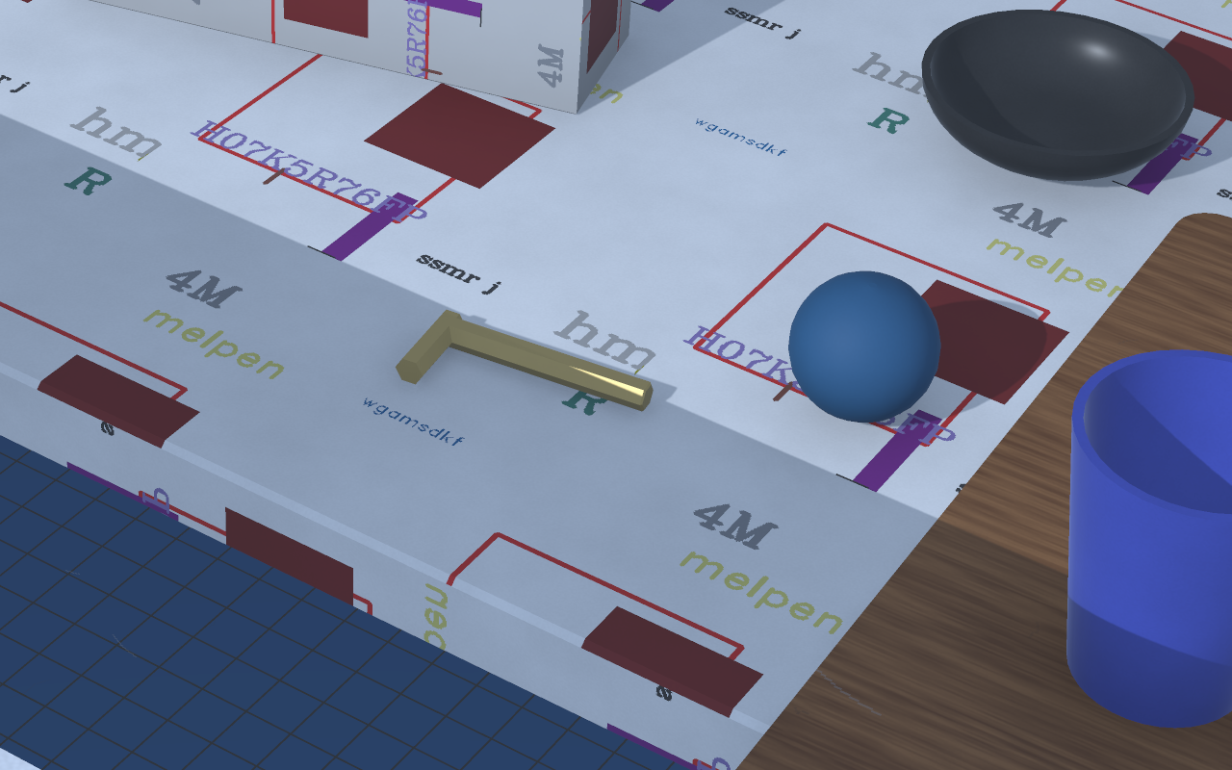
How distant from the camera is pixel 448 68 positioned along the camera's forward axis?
1.067m

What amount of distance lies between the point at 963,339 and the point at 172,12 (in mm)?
316

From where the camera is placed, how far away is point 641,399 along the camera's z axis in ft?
3.043

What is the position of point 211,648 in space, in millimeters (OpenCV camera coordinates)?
(-227, 148, 1722)

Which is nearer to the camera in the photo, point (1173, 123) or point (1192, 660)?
point (1192, 660)

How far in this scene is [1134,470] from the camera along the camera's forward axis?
0.846m

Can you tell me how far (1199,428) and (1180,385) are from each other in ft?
0.049

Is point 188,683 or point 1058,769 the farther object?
point 188,683

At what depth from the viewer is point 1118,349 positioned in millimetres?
970

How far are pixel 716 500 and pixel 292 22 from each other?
0.913ft

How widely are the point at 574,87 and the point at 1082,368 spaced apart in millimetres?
209

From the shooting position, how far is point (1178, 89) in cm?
105.7

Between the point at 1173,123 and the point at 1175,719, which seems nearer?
the point at 1175,719

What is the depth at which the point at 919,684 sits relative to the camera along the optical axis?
0.842m

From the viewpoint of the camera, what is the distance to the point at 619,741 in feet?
5.519

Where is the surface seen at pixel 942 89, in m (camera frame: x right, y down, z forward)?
(0.113, -0.102, 1.064)

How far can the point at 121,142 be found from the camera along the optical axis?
103.1cm
